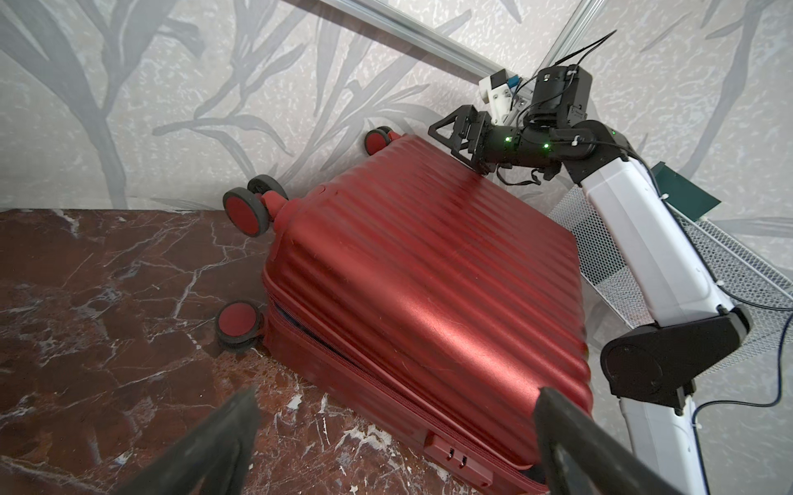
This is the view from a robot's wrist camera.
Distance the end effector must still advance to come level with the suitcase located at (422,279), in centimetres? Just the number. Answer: 18.6
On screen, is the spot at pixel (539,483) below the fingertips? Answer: yes
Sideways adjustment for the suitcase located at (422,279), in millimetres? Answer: right: 29
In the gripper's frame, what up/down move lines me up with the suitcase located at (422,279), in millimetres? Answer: down: 74
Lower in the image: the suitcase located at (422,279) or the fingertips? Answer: the fingertips
